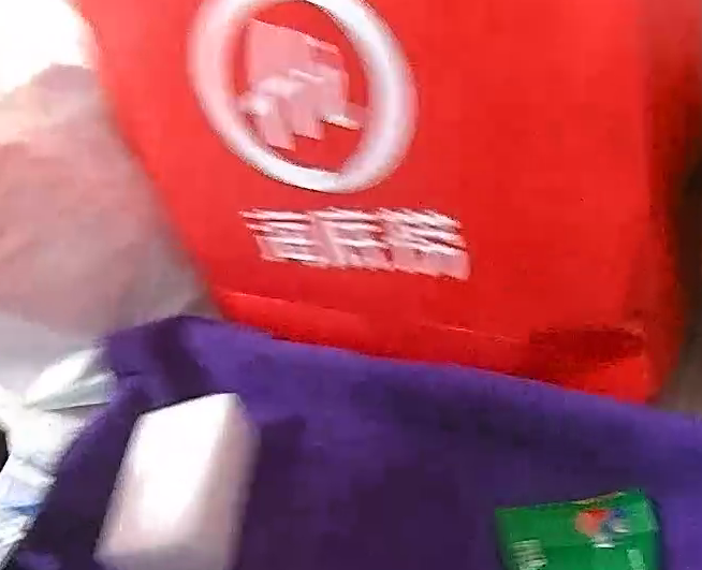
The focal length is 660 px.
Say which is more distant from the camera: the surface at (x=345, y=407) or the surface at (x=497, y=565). The surface at (x=345, y=407)
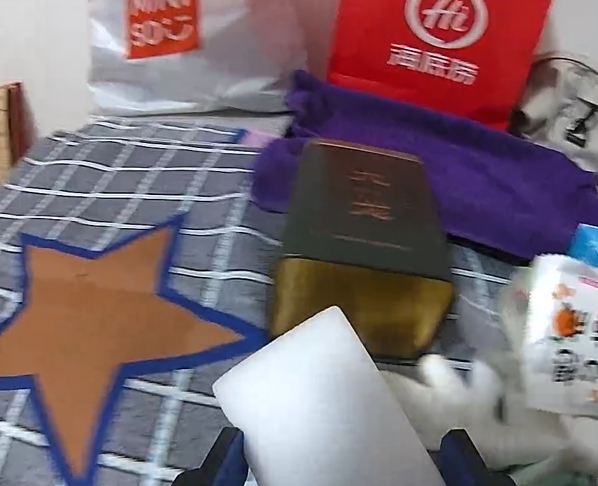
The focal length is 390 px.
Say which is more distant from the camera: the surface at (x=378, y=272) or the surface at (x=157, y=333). The surface at (x=157, y=333)
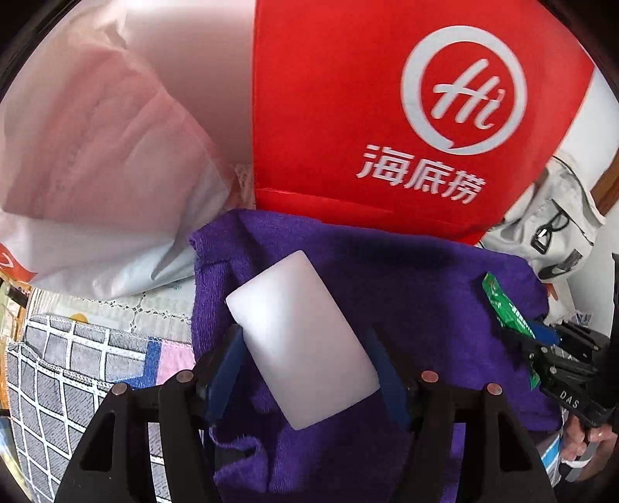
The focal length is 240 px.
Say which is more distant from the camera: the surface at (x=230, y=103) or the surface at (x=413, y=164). The surface at (x=230, y=103)
